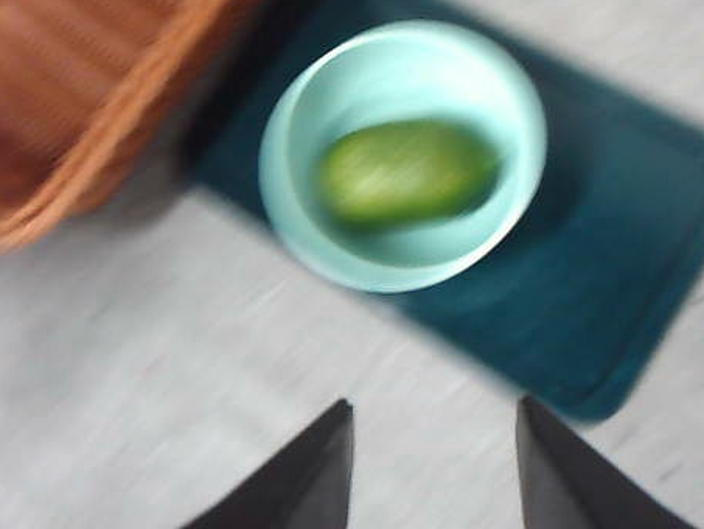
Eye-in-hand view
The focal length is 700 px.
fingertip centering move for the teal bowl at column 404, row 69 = 14 millimetres to the left, 32 millimetres up.
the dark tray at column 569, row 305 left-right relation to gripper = Right.
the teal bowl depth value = 339 millimetres.
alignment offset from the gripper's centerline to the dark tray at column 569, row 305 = 66 millimetres to the right, 74 millimetres down.
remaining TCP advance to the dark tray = 202 millimetres.
